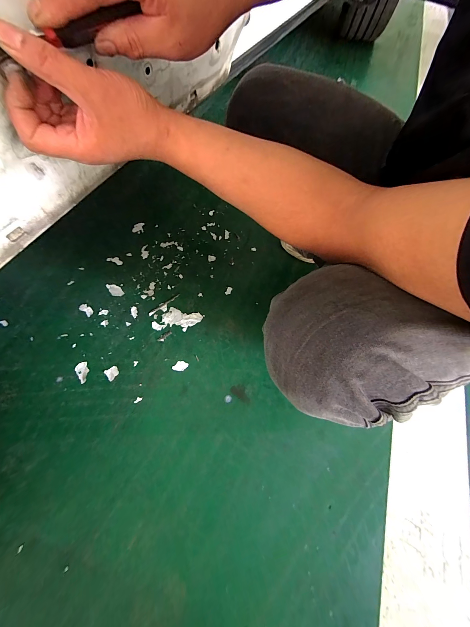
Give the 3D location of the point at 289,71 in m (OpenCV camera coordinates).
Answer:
(0.076, -0.337, 0.325)

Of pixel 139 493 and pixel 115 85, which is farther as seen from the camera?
pixel 139 493

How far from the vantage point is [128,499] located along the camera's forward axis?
461 mm

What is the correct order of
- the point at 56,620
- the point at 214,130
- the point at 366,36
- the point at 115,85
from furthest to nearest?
the point at 366,36, the point at 56,620, the point at 214,130, the point at 115,85

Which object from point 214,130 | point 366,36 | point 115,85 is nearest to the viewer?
point 115,85

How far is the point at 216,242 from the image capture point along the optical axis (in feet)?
2.392

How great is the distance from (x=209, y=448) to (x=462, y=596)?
50.4 cm

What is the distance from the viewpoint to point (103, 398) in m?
0.543

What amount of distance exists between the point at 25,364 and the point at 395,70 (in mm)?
1926

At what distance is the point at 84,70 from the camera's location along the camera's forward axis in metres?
0.192

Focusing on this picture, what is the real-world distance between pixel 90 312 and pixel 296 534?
684mm

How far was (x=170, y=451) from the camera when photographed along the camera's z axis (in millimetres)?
504

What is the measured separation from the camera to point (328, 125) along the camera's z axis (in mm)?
325

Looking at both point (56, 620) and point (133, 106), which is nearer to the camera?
point (133, 106)

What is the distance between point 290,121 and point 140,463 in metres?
0.668

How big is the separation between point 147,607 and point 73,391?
0.424 metres

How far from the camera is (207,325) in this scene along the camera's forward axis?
2.018 ft

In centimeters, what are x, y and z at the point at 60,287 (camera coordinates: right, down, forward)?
(-49.0, -7.4, 65.4)

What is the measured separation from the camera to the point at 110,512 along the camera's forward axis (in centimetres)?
45.1

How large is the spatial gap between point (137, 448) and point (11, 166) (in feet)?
1.706

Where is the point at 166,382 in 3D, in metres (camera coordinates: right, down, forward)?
(-0.164, 0.166, 0.561)

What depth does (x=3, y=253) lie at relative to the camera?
1.007 feet

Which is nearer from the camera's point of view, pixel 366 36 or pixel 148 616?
pixel 148 616
